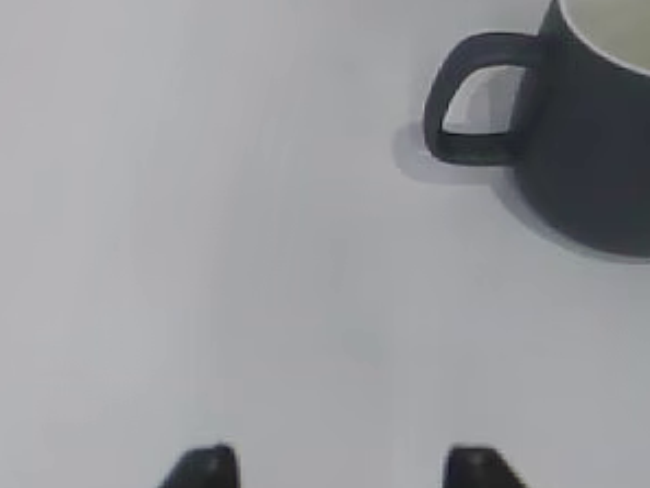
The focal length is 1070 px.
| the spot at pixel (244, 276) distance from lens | 37.6 centimetres |
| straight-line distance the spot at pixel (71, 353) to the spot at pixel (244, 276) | 6.4 centimetres |
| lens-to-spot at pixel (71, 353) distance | 35.1 centimetres |
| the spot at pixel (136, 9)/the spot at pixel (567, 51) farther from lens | the spot at pixel (136, 9) |
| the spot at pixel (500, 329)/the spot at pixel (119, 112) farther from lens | the spot at pixel (119, 112) |
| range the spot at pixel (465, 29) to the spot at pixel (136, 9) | 14.6 centimetres |
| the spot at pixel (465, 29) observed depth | 47.7 centimetres |
